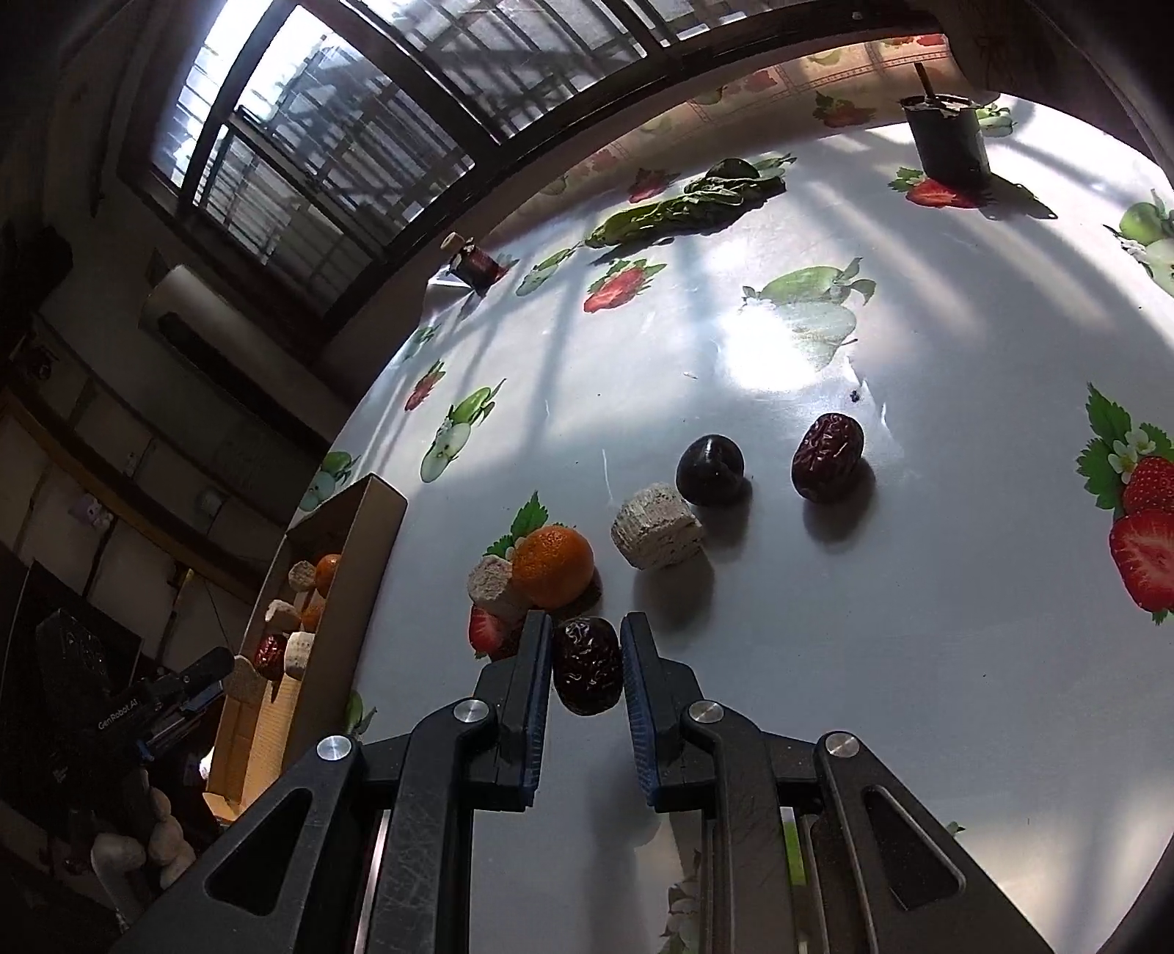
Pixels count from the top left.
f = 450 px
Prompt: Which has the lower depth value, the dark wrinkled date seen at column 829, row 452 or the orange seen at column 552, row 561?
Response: the dark wrinkled date

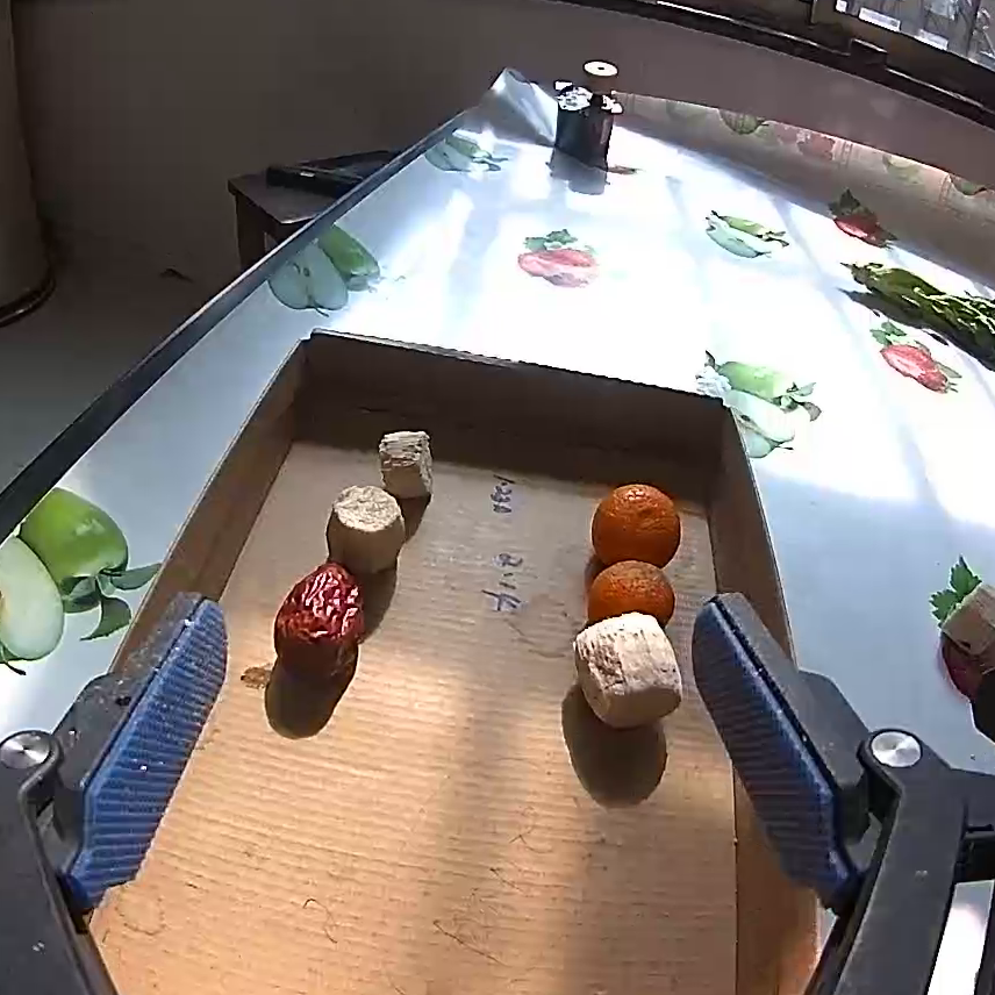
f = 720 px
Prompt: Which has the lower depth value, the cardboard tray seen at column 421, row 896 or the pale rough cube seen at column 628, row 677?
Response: the cardboard tray

